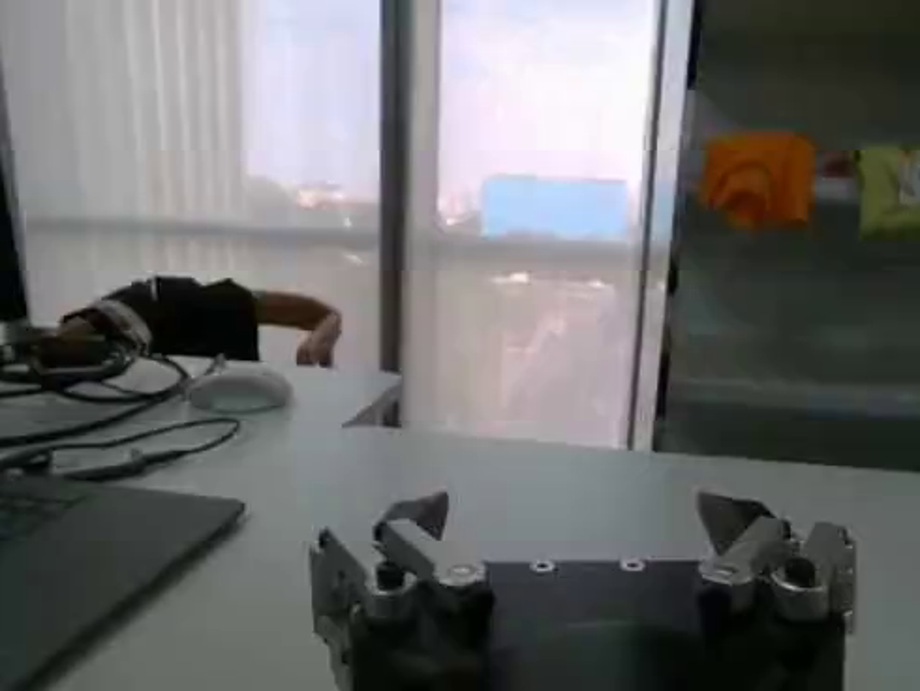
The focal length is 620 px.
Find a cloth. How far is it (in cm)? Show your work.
Position in the image: (759, 164)
Opposite edges: (703, 180), (812, 180)
Span in the image = 812 − 703 = 109 px
Actual span ≈ 17.8 cm
Distance from the camera = focal length × actual span ÷ span in the image = 620 × 17.8 ÷ 109 = 101.2 cm
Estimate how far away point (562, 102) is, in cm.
160.5
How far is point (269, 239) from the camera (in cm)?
181.6
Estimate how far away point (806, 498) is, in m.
0.500
